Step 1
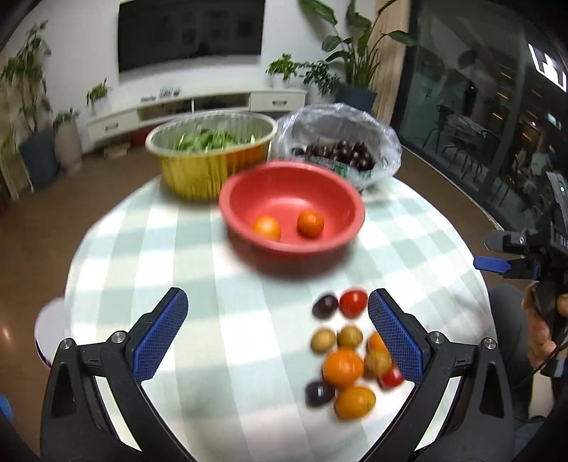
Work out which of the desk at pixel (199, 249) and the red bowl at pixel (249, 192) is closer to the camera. the desk
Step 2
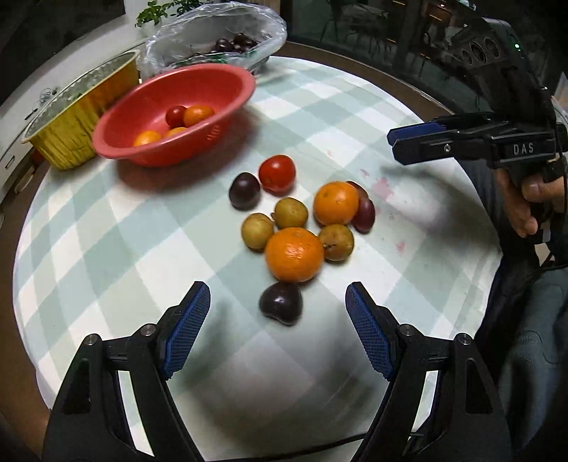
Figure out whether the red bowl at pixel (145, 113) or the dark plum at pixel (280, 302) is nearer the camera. the dark plum
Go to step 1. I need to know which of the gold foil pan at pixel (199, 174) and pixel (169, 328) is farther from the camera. the gold foil pan at pixel (199, 174)
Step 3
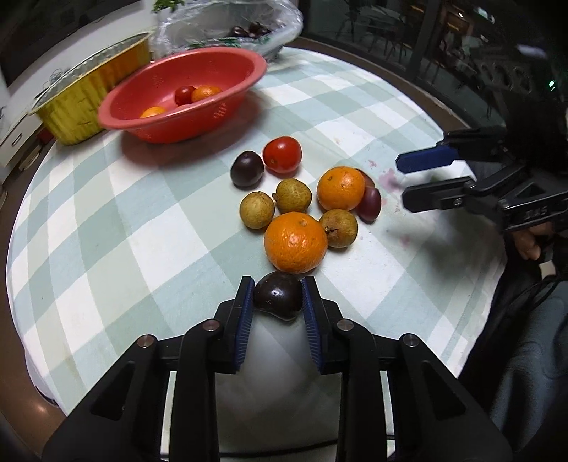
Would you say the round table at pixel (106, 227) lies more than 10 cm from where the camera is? yes
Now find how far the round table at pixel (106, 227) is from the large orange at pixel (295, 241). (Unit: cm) 16.6 cm
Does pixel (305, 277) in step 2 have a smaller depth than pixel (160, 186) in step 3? yes
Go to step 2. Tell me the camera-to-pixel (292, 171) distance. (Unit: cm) 18.3 cm
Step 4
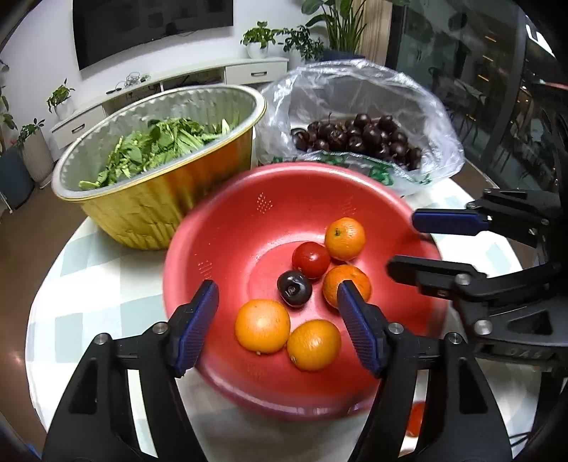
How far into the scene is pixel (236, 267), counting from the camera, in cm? 18.1 cm
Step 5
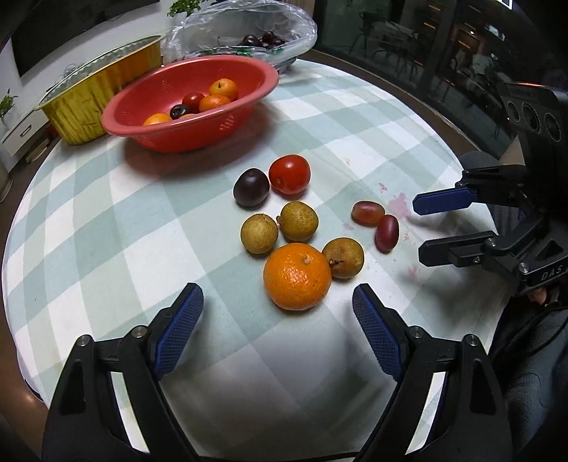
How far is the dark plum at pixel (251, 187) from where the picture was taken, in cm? 15.5 cm
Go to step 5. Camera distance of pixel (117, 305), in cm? 12.0 cm
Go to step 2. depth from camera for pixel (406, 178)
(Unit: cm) 21.3 cm
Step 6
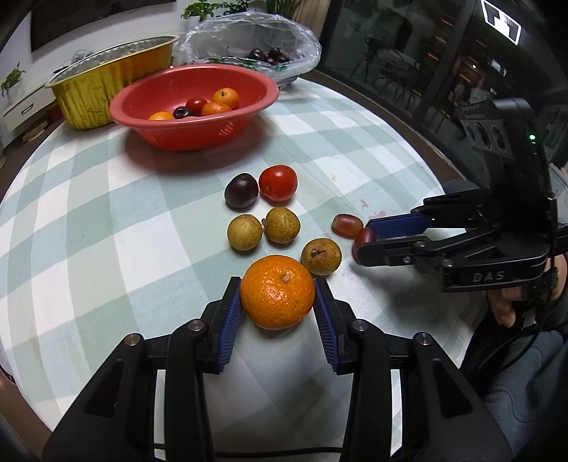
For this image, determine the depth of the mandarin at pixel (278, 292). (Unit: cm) 9.8 cm
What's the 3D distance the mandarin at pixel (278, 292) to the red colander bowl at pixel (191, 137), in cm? 16.1 cm
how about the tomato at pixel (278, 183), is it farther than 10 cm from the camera yes
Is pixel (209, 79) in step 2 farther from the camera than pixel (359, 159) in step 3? yes
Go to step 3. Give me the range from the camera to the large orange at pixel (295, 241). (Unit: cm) 12.3 cm
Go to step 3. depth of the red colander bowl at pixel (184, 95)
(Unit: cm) 21.3 cm
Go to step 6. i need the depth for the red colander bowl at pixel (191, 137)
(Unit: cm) 17.9 cm
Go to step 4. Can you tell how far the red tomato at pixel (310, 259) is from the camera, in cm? 16.7 cm
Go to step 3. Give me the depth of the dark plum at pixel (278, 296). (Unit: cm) 11.1 cm
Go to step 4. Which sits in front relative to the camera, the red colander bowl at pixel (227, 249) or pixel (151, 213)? pixel (151, 213)
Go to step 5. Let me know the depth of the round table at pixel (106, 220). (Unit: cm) 15.3 cm
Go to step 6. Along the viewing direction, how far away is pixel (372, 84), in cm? 199.6 cm
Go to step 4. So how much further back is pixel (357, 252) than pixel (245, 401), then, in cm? 9.7 cm
